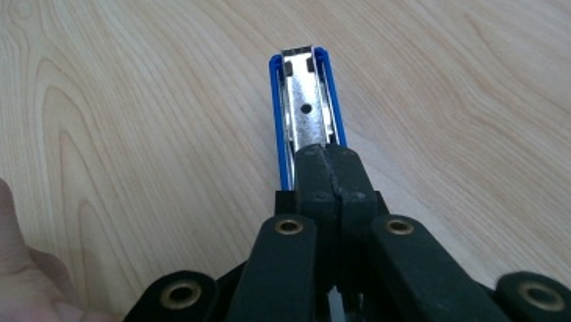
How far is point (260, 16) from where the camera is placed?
0.695 ft

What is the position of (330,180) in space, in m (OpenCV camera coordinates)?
(0.012, 0.005, 0.085)

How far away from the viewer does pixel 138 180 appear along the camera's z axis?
16.8cm

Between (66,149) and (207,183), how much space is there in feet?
0.28

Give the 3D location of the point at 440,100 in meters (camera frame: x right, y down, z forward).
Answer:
(0.076, -0.030, 0.164)

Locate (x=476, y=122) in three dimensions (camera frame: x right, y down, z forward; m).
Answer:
(0.089, -0.018, 0.155)

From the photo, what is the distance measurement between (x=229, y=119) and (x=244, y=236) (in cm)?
6.3

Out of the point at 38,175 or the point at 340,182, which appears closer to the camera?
the point at 340,182

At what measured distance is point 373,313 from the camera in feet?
0.24

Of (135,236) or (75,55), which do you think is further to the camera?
(75,55)

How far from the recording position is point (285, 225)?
0.07 metres

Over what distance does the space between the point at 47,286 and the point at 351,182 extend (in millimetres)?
67

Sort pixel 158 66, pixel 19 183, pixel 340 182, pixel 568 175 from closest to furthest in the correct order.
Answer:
pixel 340 182 → pixel 568 175 → pixel 19 183 → pixel 158 66

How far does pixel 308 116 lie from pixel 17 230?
85 millimetres

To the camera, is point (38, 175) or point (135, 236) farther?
point (38, 175)

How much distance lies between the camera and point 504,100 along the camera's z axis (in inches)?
6.23

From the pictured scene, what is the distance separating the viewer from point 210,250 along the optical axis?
146 millimetres

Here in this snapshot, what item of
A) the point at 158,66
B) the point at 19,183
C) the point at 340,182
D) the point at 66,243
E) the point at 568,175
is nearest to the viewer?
the point at 340,182

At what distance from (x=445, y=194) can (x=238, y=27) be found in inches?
6.03

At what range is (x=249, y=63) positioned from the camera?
0.19 metres

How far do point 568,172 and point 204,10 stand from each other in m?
0.22

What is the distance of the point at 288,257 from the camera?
6.3cm

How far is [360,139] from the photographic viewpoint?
0.525 feet
